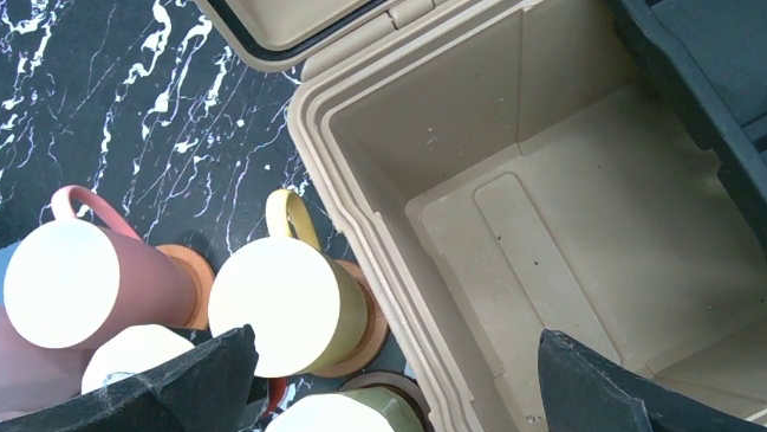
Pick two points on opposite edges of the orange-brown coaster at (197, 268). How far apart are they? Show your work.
True size ≈ 6.9 cm
Edge pixels: (179, 245), (207, 321)
Size in pixels = √((207 - 179)² + (321 - 245)²) = 81 px
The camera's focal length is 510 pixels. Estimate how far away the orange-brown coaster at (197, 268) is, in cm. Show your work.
Depth = focal length × true size / size in pixels = 510 × 6.9 / 81 = 43.4 cm
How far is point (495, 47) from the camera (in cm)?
25.5
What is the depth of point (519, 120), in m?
0.345
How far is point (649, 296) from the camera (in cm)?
36.1
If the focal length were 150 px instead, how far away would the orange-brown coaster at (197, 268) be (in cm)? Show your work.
Depth = focal length × true size / size in pixels = 150 × 6.9 / 81 = 12.8 cm
